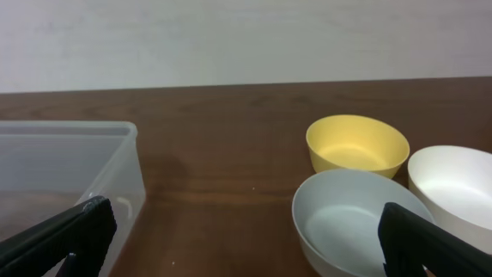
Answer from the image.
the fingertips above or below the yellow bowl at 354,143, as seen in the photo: below
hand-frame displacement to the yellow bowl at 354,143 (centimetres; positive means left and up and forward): [-16.0, -12.5, +28.2]
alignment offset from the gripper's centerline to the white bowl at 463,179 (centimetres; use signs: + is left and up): [-25.3, -12.2]
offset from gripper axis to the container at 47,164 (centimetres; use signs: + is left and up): [+23.2, -11.2]
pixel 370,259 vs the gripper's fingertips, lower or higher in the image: lower
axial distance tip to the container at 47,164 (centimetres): 20.3
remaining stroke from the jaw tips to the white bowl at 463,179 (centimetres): 19.1
